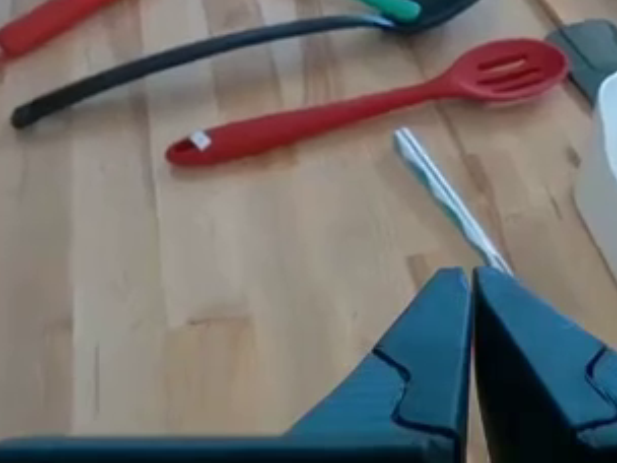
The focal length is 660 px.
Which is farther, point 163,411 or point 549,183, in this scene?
point 549,183

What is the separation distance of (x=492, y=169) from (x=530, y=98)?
71 millimetres

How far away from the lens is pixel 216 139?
411mm

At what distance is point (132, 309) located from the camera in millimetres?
367

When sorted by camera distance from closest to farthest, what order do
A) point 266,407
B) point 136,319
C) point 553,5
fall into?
1. point 266,407
2. point 136,319
3. point 553,5

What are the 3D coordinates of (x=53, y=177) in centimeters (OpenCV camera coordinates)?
(-14.8, -3.3, 41.9)

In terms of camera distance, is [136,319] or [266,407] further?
[136,319]

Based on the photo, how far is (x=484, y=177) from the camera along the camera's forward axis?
0.40 m

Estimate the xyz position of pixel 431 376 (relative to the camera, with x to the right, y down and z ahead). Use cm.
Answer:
(1.3, 1.5, 6.9)

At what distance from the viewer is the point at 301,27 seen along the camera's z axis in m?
0.45

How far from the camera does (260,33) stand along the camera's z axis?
0.45 m

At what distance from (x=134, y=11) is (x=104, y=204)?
17.5 centimetres

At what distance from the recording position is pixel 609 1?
0.49m

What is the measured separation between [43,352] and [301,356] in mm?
127

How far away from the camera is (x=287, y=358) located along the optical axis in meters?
0.34

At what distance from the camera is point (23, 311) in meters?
0.37

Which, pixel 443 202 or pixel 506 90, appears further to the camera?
pixel 506 90

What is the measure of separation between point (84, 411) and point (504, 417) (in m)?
0.29

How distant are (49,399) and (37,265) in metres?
0.08

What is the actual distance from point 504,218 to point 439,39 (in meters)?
0.16

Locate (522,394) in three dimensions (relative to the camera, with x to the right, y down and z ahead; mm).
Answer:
(25, 19, 74)

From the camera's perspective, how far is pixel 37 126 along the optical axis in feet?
1.45

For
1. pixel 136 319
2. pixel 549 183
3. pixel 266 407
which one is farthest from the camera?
pixel 549 183
